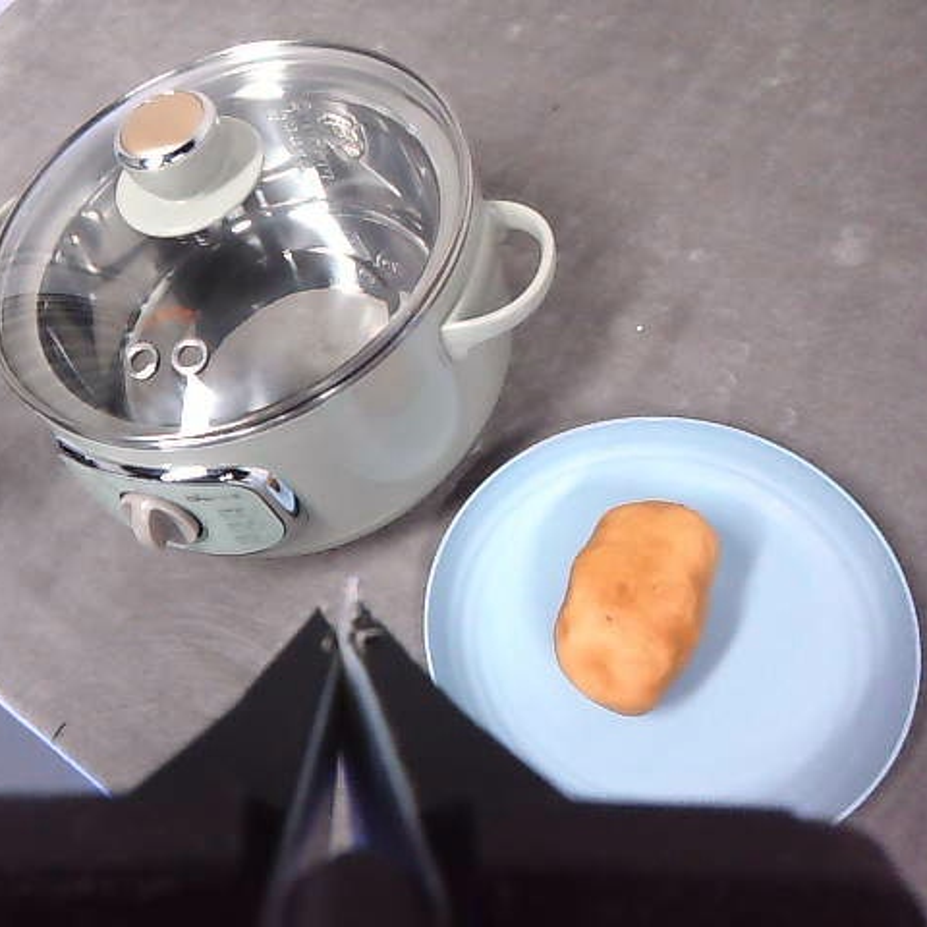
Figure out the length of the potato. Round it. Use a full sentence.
The span of the potato along its longest direction is 9 cm.
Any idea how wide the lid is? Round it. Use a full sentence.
The span of the lid from edge to edge is 24 cm.
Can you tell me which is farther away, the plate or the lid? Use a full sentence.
Between the plate and the lid, the object deeper in the scene is the lid.
